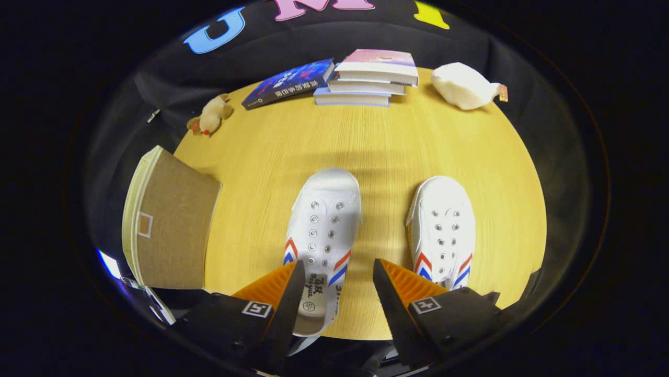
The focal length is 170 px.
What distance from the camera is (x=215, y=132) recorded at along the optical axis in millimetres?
392

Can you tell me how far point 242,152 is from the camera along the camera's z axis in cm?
32.5

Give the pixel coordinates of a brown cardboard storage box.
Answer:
(170, 225)

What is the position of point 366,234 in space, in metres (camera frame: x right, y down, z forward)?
(0.035, 0.058, 0.212)

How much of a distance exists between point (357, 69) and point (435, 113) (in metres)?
0.189

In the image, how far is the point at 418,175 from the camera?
0.760 feet

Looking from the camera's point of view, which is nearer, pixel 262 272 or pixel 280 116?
pixel 262 272

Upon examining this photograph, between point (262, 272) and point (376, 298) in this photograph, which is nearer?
point (376, 298)

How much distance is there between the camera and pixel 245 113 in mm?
395

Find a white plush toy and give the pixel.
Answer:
[462,86]

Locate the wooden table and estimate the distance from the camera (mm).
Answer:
[387,141], 265 mm

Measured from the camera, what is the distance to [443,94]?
0.267 m

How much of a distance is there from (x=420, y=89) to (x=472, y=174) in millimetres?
292

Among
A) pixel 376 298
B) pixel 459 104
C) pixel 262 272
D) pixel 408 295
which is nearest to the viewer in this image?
pixel 408 295

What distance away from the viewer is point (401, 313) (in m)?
0.067

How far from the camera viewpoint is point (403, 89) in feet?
0.839

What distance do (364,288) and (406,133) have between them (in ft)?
0.934

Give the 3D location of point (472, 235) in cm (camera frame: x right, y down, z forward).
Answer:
(15.5, 5.4, 14.9)

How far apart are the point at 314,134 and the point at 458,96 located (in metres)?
0.330

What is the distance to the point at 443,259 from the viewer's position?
14.5cm

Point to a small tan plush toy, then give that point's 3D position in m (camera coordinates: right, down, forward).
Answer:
[211,115], at (-0.395, -0.283, 0.365)

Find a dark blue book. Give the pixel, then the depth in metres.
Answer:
[290,83], 0.308 metres
